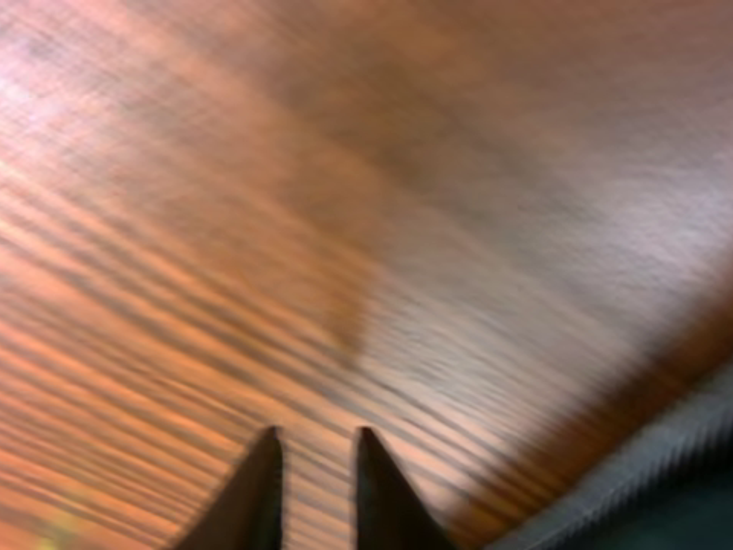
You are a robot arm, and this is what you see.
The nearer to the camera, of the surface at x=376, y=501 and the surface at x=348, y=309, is the surface at x=376, y=501.
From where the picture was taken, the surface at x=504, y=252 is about 8 centimeters away.
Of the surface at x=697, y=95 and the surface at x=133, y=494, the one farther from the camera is the surface at x=133, y=494.
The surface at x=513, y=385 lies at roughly 10 centimeters from the camera.
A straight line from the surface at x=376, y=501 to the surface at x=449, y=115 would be 5 centimeters long.
